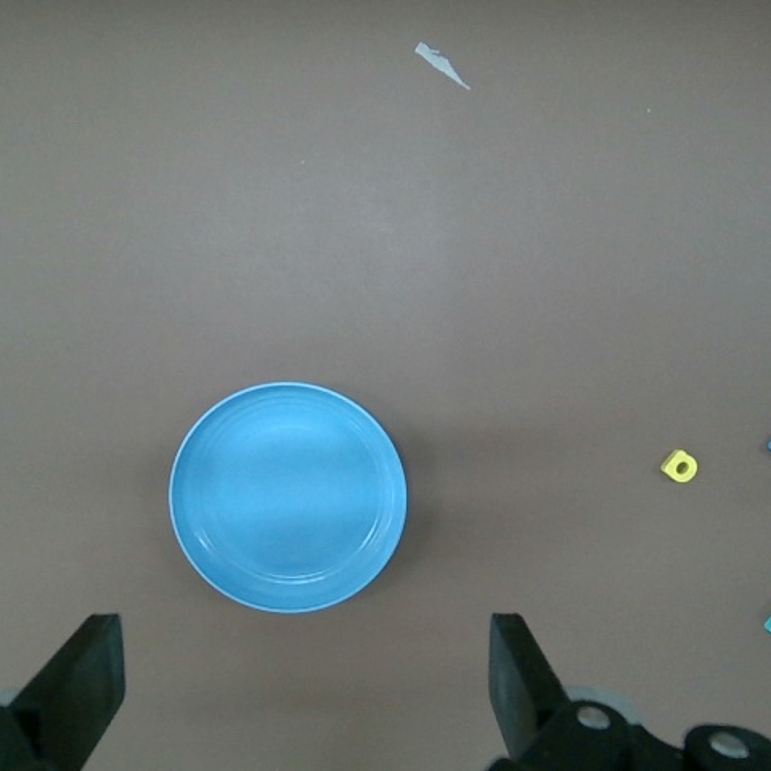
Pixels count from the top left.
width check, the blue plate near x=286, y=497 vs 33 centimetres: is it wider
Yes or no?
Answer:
no
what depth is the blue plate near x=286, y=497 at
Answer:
It's roughly 53.9 centimetres from the lens.
